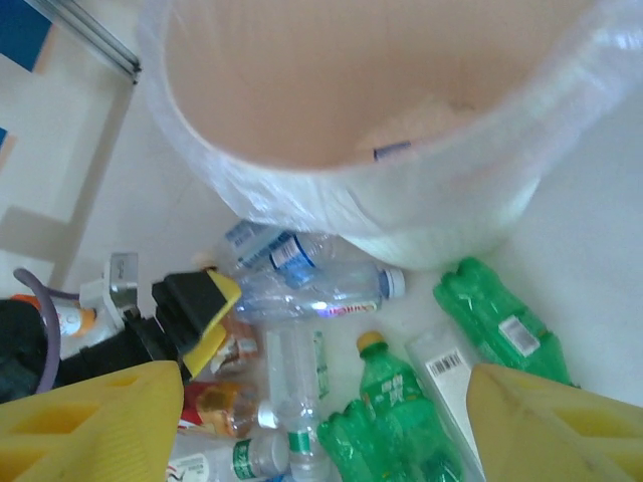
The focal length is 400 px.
> Would the left-right distance between the yellow cap seen at [369, 338] and the green bottle seen at [498, 323] start shrinking if the yellow cap seen at [369, 338] rolled toward the left of the picture?
no
> To swap the yellow cap seen at [369, 338] and the green bottle seen at [498, 323], which way should someone at the camera slide the yellow cap seen at [369, 338], right or left?
right
